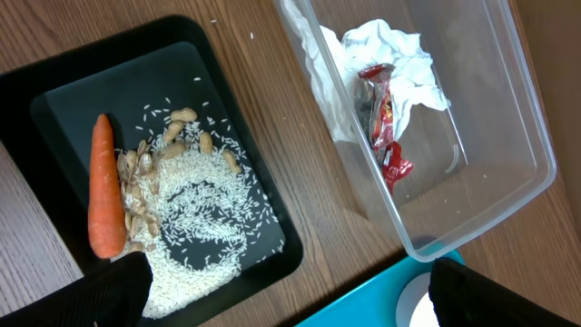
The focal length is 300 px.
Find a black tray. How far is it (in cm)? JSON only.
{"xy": [51, 160], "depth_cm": 27.7}
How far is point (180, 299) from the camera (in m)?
0.311
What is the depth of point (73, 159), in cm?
28.3
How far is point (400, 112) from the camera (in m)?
0.339
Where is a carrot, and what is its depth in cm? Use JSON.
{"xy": [107, 232], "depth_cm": 26.9}
